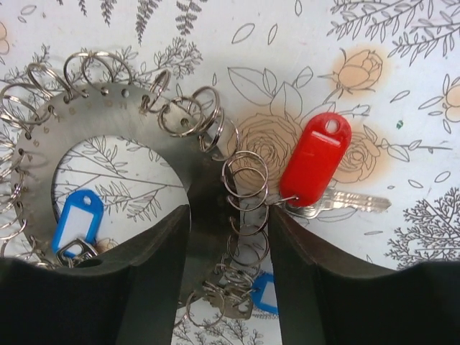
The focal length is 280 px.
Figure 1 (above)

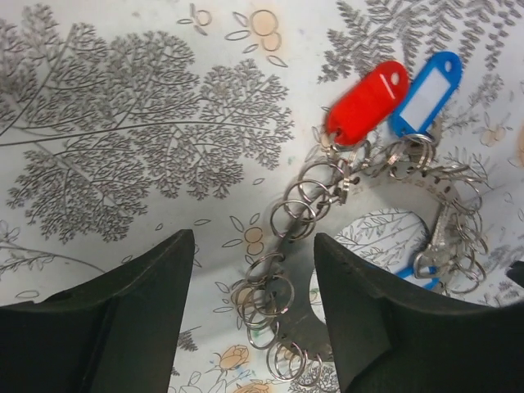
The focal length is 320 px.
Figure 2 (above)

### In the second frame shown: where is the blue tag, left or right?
Right

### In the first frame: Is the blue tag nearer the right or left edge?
Left

